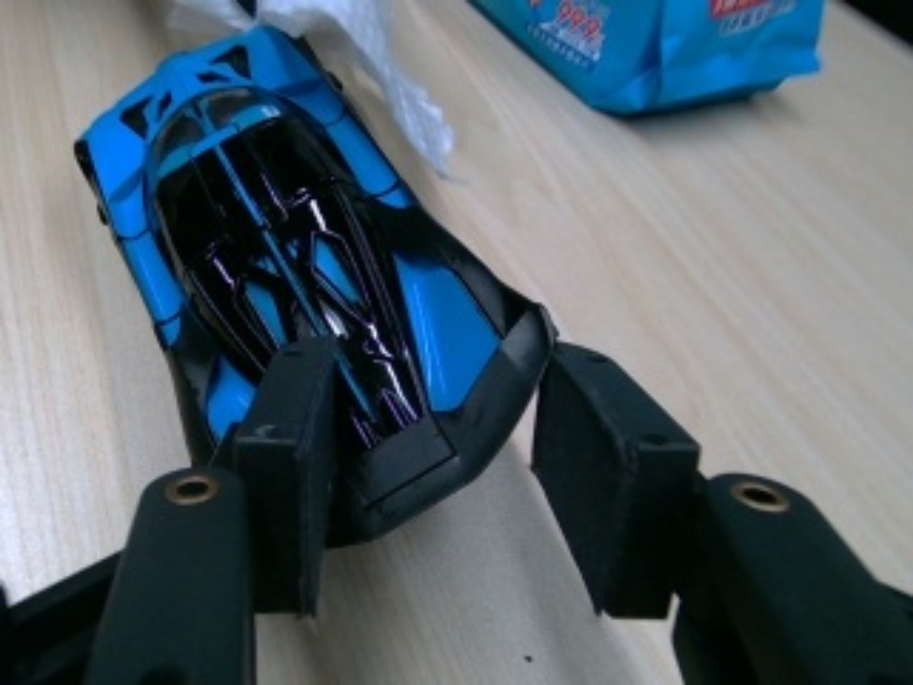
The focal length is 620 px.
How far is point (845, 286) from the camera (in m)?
0.222
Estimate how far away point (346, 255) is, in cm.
10.6
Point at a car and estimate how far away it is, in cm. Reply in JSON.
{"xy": [258, 201], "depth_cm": 11.2}
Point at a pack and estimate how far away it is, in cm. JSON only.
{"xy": [657, 44], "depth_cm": 23.5}
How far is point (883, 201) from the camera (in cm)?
26.7
